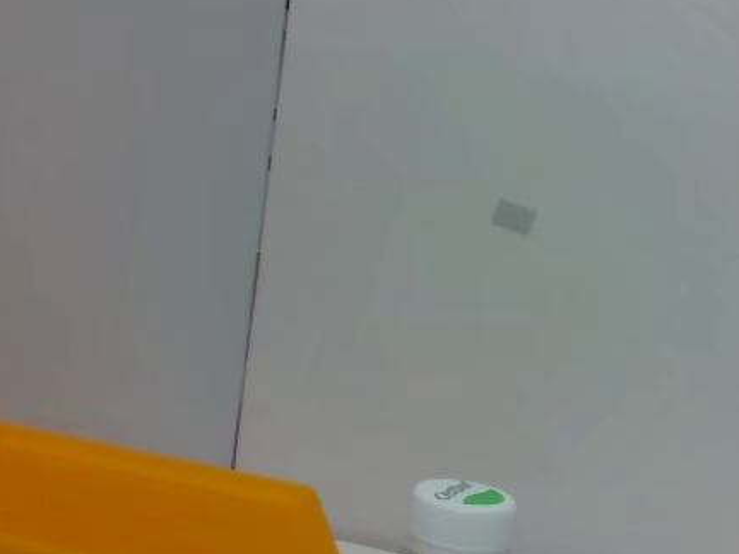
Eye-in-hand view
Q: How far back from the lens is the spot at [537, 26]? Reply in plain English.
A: The picture puts the spot at [537, 26] at a depth of 0.768 m.
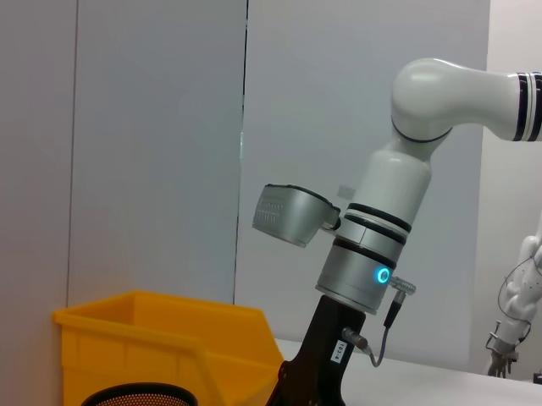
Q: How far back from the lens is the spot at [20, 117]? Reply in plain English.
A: The picture puts the spot at [20, 117] at a depth of 0.486 m.
